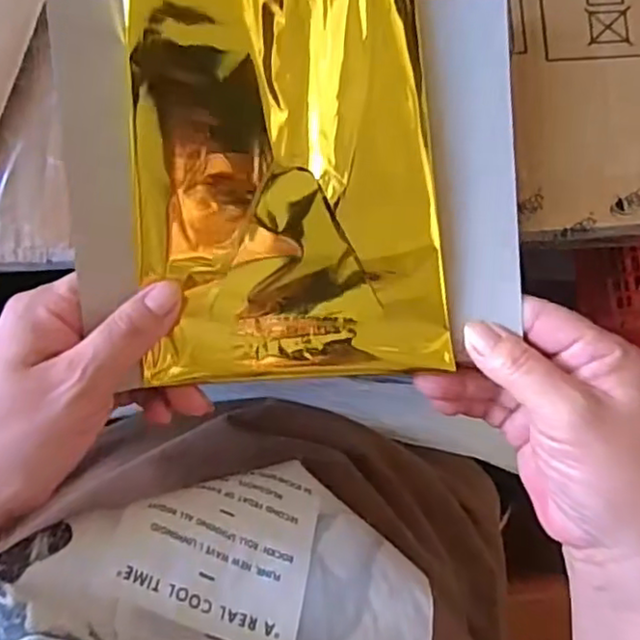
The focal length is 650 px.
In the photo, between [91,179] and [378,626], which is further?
[378,626]

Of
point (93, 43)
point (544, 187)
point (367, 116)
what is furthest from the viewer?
point (544, 187)

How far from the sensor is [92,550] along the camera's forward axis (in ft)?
0.914

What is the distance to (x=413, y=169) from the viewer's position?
0.904 ft

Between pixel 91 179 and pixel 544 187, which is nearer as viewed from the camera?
pixel 91 179

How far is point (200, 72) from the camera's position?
10.02 inches

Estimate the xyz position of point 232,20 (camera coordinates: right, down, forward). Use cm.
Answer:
(-3.6, -12.5, 25.4)

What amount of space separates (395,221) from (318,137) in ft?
0.163

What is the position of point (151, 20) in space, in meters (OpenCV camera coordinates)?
(-0.067, -0.120, 0.244)

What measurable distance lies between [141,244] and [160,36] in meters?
0.085

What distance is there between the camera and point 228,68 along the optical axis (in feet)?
0.842

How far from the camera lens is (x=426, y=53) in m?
0.270

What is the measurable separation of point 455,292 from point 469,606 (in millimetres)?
212

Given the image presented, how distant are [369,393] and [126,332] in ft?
0.761

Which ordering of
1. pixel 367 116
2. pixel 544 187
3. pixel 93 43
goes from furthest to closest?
pixel 544 187, pixel 367 116, pixel 93 43

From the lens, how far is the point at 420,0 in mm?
267

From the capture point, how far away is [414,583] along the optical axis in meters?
0.333

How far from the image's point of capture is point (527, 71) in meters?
0.291

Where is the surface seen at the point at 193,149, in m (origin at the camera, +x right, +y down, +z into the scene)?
(-0.053, -0.072, 0.262)

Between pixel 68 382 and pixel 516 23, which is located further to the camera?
pixel 516 23

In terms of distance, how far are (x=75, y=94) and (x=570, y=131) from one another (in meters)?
0.219

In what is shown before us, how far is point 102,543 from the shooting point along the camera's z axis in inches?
11.13

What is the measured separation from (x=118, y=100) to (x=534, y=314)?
19.9 cm
